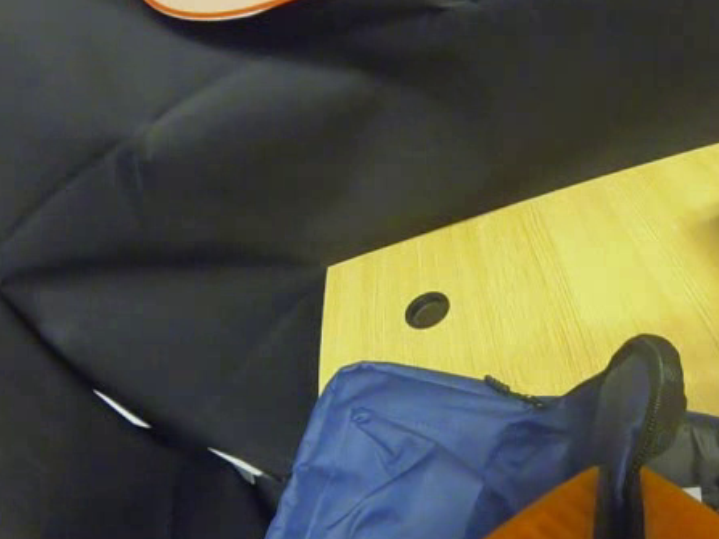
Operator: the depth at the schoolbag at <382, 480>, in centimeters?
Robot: approximately 36.6 centimeters
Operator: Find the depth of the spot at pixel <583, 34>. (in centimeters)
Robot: approximately 44.6 centimeters
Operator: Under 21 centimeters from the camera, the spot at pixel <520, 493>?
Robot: no
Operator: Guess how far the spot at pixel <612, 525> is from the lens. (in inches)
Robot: approximately 3.8 inches
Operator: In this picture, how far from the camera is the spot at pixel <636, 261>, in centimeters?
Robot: approximately 52.2 centimeters
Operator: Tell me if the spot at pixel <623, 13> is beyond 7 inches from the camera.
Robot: yes
